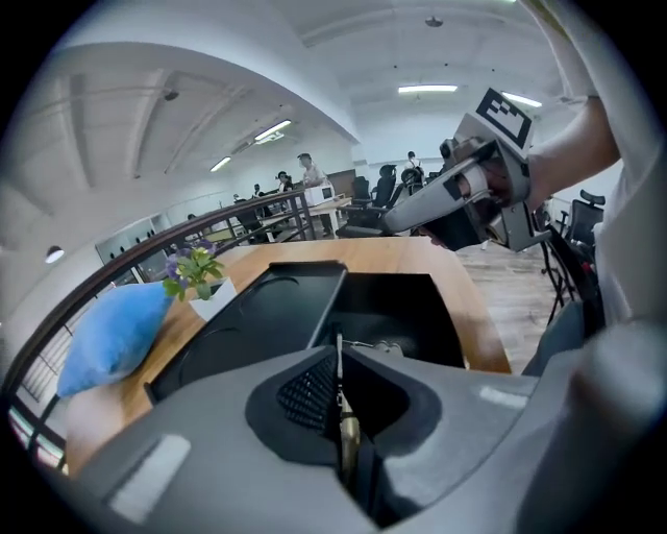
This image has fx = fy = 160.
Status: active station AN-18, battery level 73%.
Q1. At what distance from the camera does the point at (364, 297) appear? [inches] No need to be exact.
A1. 9 inches or so.

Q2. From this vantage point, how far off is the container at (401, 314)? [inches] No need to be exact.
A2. 9 inches from the camera.

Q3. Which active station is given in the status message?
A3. The active station is AN-18.

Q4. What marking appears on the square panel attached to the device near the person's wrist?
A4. A black-and-white fiducial-style pattern

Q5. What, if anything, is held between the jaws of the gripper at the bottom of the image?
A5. Nothing visible

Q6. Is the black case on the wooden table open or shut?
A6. Open

